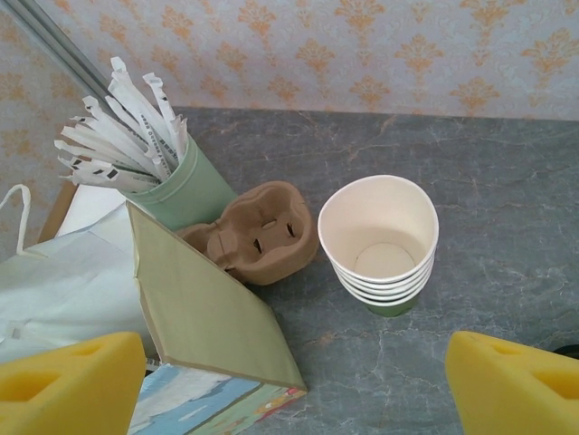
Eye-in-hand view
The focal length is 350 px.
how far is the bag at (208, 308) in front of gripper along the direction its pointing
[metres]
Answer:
0.130 metres
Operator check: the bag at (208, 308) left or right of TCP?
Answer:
left
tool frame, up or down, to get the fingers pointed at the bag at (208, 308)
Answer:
down
